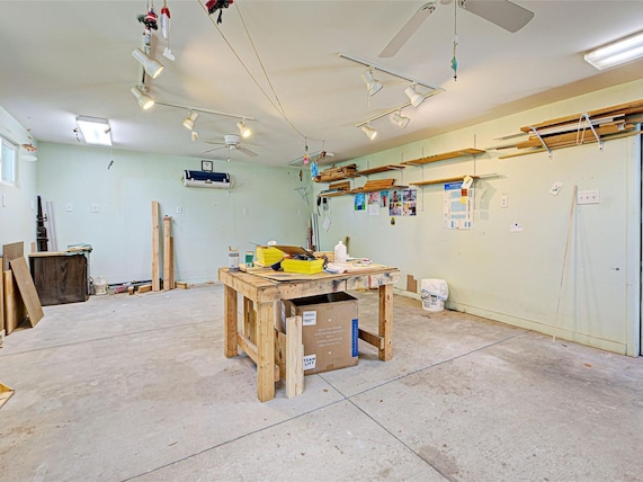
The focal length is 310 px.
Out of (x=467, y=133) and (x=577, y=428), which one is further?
(x=467, y=133)

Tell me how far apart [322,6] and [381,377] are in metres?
2.50

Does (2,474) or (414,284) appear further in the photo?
(414,284)

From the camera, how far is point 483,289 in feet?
12.5

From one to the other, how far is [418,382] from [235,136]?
3.89 m

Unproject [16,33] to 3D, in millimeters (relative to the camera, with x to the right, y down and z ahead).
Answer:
(-2037, -1390, 2129)

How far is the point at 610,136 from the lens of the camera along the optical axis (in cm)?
275

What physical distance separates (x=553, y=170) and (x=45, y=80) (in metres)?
4.95

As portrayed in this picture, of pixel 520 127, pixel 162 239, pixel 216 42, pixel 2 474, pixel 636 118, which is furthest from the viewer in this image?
pixel 162 239

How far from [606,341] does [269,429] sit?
3141mm

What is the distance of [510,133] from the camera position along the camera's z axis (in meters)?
3.50

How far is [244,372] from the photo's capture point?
2446mm

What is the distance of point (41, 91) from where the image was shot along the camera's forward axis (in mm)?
3085

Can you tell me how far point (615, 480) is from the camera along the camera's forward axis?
1.35m

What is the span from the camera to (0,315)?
3140mm

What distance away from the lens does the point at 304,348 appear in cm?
235

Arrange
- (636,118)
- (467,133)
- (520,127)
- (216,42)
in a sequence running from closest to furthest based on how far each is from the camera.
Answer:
(216,42) < (636,118) < (520,127) < (467,133)

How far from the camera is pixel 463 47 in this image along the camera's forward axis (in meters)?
2.19

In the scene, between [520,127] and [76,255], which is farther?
[76,255]

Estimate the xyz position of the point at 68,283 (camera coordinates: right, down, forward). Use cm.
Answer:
(-361, 60, 452)

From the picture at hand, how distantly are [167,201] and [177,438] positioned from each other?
5.07 metres

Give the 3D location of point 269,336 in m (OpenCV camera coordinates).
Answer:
(-0.33, 0.62, 2.02)

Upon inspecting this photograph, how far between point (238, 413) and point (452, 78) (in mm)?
3061
